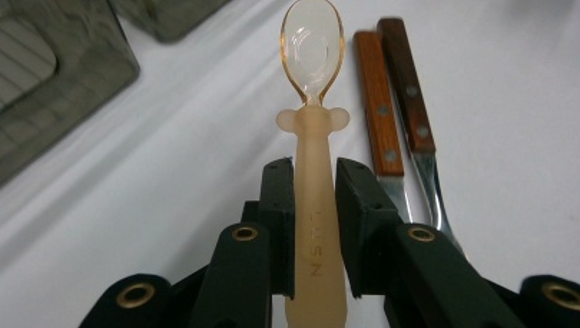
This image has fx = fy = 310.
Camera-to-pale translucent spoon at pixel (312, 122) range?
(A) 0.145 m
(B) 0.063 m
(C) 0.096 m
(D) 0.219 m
C
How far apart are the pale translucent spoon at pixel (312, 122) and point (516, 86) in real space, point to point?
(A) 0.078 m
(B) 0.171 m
B
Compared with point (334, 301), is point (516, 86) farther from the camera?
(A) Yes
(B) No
A
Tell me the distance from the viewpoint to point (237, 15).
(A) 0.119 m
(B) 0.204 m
B
